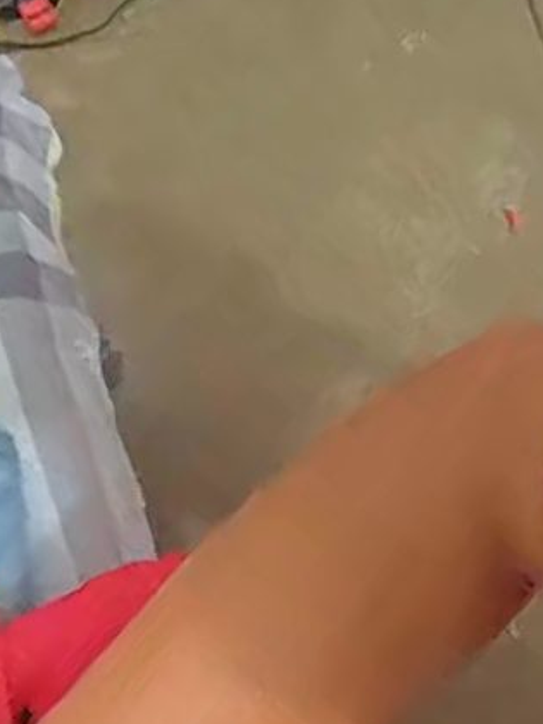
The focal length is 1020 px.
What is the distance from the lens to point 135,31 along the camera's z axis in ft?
4.089

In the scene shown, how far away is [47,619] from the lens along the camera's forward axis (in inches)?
19.63

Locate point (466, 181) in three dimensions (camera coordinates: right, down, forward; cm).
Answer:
(21.5, -19.9, 111.1)

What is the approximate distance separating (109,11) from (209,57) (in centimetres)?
13.5

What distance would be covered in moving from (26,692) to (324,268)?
2.461 ft

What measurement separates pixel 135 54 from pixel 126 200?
0.181m

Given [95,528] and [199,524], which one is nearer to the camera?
[95,528]

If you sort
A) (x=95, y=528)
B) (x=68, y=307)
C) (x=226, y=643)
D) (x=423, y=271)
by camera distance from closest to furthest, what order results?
(x=226, y=643), (x=95, y=528), (x=68, y=307), (x=423, y=271)

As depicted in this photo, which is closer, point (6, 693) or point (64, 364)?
point (6, 693)

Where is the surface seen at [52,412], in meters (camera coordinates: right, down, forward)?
(-0.133, 0.030, 0.627)

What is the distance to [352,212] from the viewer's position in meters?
1.156

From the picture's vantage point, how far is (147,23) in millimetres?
1247

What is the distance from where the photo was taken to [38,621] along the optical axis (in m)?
0.497

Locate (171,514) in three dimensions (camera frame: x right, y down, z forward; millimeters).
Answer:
(-92, 140, 961)

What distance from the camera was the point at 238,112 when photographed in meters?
1.249

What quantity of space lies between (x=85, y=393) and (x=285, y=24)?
98.3 cm

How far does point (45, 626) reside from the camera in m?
0.495

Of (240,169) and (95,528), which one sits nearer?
(95,528)

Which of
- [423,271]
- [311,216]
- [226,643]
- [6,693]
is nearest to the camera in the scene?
[226,643]

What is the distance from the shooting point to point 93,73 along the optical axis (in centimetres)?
123.9

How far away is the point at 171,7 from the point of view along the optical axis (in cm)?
126.1

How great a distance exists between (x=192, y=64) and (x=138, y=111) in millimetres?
88

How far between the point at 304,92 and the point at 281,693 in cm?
101.7
